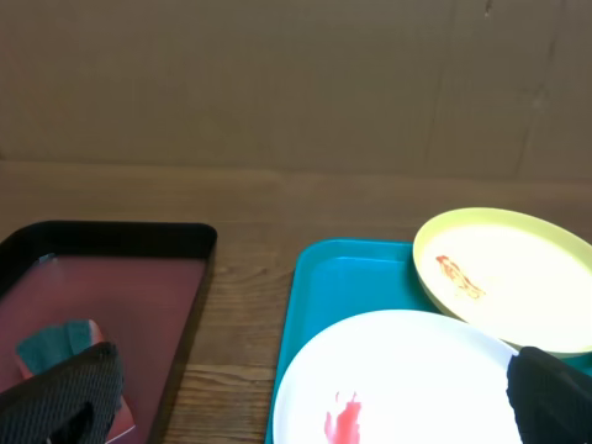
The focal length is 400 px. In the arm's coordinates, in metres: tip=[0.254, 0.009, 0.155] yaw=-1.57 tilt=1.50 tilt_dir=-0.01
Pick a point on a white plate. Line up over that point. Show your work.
White plate: at (402, 368)
Where the gripper would land: below the image
Error right in the image ≈ 0.071 m
Error up in the image ≈ 0.133 m
Image right, in the arm's axes = (cos(yaw), sin(yaw)) = (cos(-1.57), sin(-1.57)) = (0.001, -1.000)
Image up, in the arm's axes = (-sin(yaw), cos(yaw)) = (1.000, 0.001)
Move = error right · image right + error up · image up = 0.071 · (0.001, -1.000) + 0.133 · (1.000, 0.001) = (0.133, -0.071) m
Goal = tip + move = (0.254, 0.009) + (0.133, -0.071) = (0.387, -0.062) m
Length of the move = √(0.133² + (-0.071)²) = 0.151 m
Lined up before moving (within 0.02 m)? 0.151 ≥ 0.02, so no
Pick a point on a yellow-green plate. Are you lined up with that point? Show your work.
Yellow-green plate: at (514, 276)
Where the gripper would land: below the image
Error right in the image ≈ 0.201 m
Error up in the image ≈ 0.244 m
Image right, in the arm's axes = (cos(yaw), sin(yaw)) = (cos(-1.57), sin(-1.57)) = (0.001, -1.000)
Image up, in the arm's axes = (-sin(yaw), cos(yaw)) = (1.000, 0.001)
Move = error right · image right + error up · image up = 0.201 · (0.001, -1.000) + 0.244 · (1.000, 0.001) = (0.244, -0.201) m
Goal = tip + move = (0.254, 0.009) + (0.244, -0.201) = (0.498, -0.192) m
Length of the move = √(0.244² + (-0.201)²) = 0.316 m
Lined up (within 0.02 m)? 0.316 ≥ 0.02, so no
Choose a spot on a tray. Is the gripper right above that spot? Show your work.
Tray: at (355, 275)
Where the gripper would land: below the image
Error right in the image ≈ 0.047 m
Error up in the image ≈ 0.250 m
Image right, in the arm's axes = (cos(yaw), sin(yaw)) = (cos(-1.57), sin(-1.57)) = (0.001, -1.000)
Image up, in the arm's axes = (-sin(yaw), cos(yaw)) = (1.000, 0.001)
Move = error right · image right + error up · image up = 0.047 · (0.001, -1.000) + 0.250 · (1.000, 0.001) = (0.250, -0.047) m
Goal = tip + move = (0.254, 0.009) + (0.250, -0.047) = (0.504, -0.038) m
Length of the move = √(0.250² + (-0.047)²) = 0.254 m
Lined up (within 0.02 m)? 0.254 ≥ 0.02, so no
